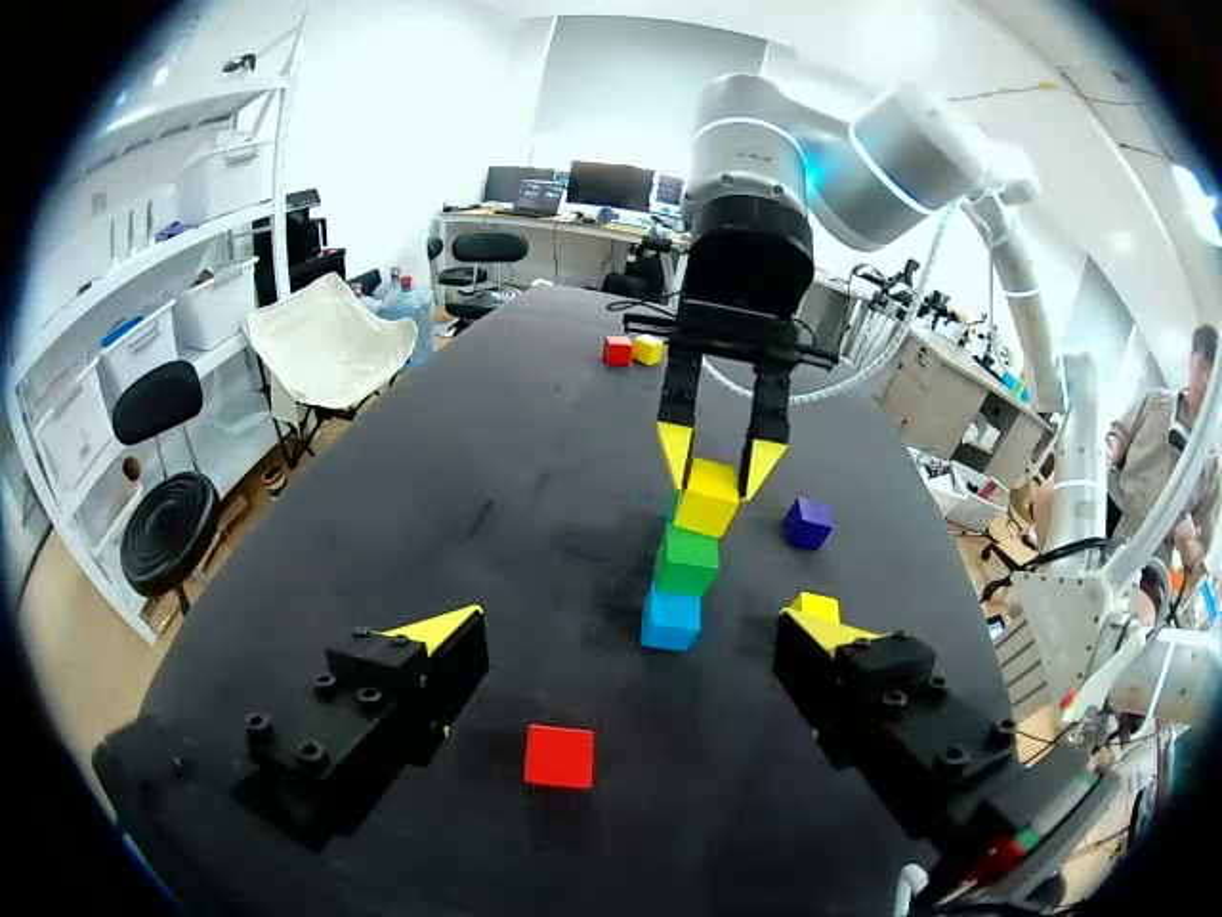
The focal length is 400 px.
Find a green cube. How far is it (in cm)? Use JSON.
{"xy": [690, 562], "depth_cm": 21.5}
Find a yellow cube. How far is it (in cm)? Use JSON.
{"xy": [707, 511], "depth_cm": 22.0}
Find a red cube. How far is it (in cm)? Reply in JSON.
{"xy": [558, 753], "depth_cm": 14.9}
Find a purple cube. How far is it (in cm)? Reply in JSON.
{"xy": [808, 520], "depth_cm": 30.5}
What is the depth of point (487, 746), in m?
0.17
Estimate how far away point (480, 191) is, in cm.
254.4
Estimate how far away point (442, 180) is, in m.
2.06
